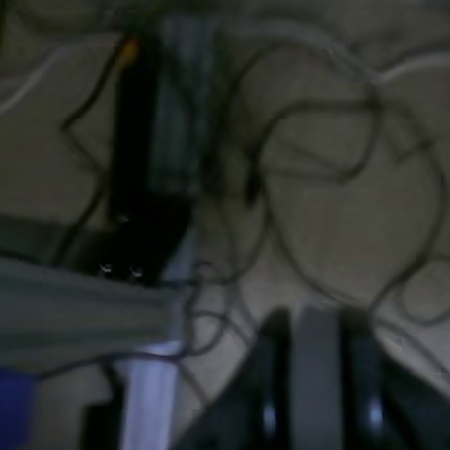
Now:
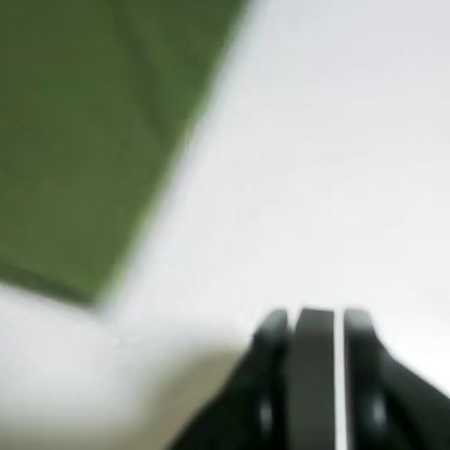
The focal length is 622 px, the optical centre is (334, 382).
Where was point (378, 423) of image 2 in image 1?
on the gripper
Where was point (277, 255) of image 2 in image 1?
out of view
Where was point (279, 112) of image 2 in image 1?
out of view
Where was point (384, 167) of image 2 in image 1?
out of view
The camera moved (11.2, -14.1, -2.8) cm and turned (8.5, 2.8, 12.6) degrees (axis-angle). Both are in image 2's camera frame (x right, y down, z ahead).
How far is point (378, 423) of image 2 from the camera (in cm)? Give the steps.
In image 1: it moves with the camera, so can't triangulate
Depth ≈ 9.0 cm
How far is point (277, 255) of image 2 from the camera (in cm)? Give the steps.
In image 1: out of view, so can't triangulate
Depth ≈ 17.7 cm
